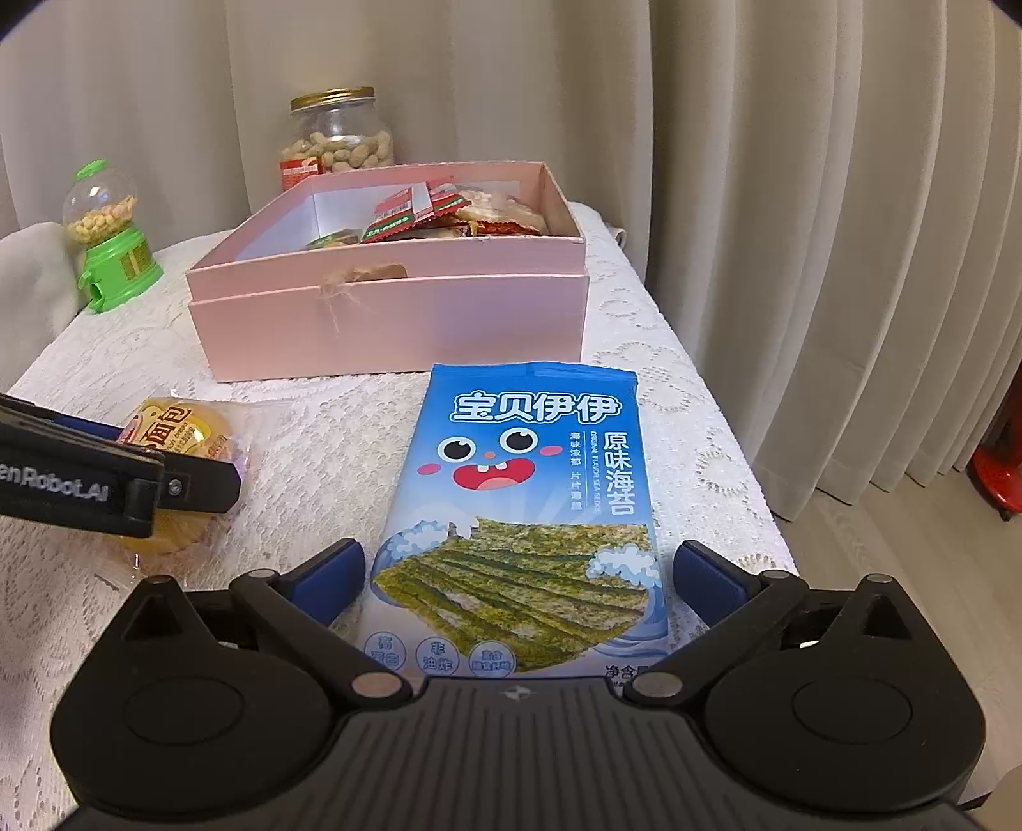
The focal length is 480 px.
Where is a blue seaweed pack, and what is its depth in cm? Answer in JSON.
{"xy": [529, 486], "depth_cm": 14.2}
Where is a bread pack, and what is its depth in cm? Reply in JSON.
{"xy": [172, 429], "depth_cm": 14.8}
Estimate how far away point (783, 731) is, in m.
0.044
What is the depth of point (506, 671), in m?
0.102
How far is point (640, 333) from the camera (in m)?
0.266
